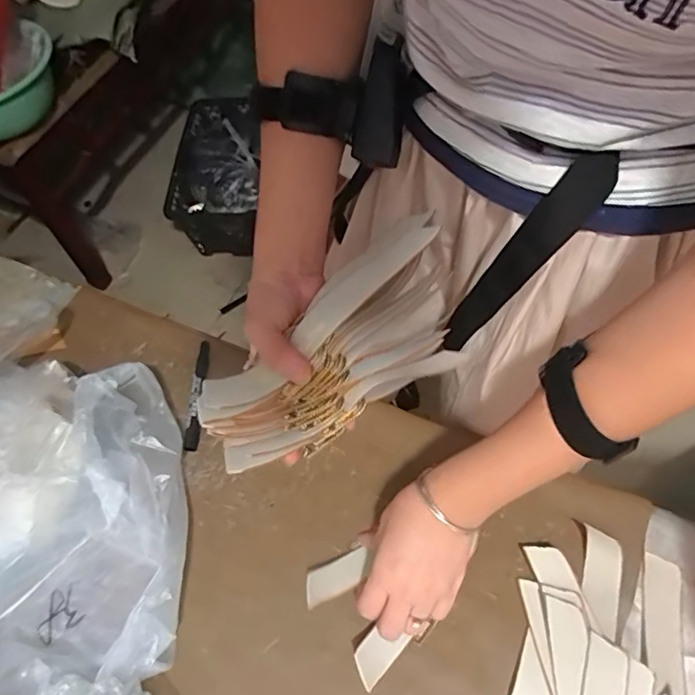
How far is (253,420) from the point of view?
0.40 meters

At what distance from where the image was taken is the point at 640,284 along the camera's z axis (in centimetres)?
41.9

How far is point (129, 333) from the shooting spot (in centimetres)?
65.2

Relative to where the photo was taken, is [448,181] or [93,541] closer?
[448,181]

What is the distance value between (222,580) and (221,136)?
1500 mm

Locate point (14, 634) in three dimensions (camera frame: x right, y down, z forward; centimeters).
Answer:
(-30.4, 26.4, 47.0)

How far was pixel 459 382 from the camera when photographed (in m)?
0.56

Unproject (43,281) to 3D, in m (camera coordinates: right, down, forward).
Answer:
(-0.388, -0.080, 0.710)

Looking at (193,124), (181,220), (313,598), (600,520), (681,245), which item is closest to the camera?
(681,245)

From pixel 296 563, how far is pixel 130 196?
1.65 m

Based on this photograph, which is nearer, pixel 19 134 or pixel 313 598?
pixel 313 598

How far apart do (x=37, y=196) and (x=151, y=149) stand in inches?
26.33

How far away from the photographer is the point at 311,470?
1.777 ft

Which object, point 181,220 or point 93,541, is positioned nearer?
point 93,541

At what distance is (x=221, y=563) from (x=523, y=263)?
1.220 feet

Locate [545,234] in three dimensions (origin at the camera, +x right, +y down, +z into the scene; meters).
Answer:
(0.136, -0.074, 0.389)

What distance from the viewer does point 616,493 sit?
516 mm

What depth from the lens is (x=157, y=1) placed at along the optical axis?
1.43 metres

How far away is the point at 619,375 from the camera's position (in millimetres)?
325

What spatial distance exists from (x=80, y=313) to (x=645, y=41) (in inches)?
24.57

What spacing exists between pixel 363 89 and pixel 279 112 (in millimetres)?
62

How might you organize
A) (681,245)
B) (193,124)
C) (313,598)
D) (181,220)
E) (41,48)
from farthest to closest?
(193,124)
(181,220)
(41,48)
(313,598)
(681,245)

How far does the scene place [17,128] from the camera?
121.2cm
